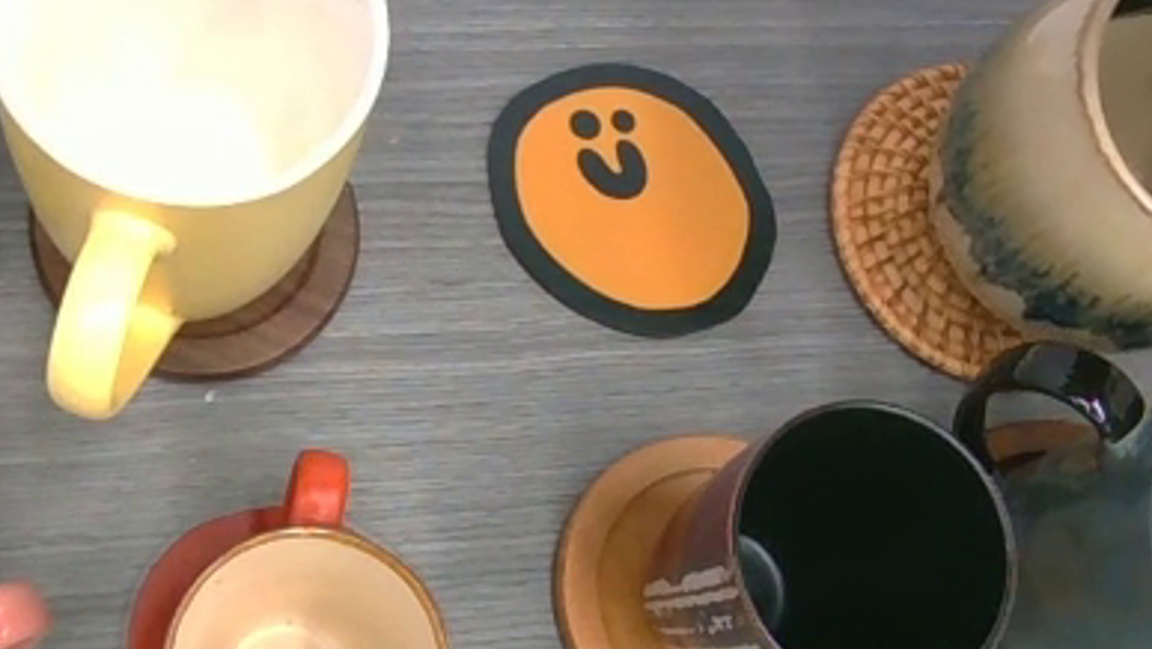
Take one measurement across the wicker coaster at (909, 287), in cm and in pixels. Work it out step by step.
Physical size ≈ 9.1 cm
Edge pixels: (887, 91), (944, 374)
Size in the image = √((944 − 887)² + (374 − 91)²) = 289 px
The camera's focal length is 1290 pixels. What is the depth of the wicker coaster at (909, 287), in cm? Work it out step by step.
Distance = focal length × physical size / size in the image = 1290 × 9.1 / 289 = 40.6 cm
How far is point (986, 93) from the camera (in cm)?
33.4
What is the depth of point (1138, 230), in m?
0.304
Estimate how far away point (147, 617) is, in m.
0.336
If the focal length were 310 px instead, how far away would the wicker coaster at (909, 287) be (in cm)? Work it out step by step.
Distance = focal length × physical size / size in the image = 310 × 9.1 / 289 = 9.8 cm
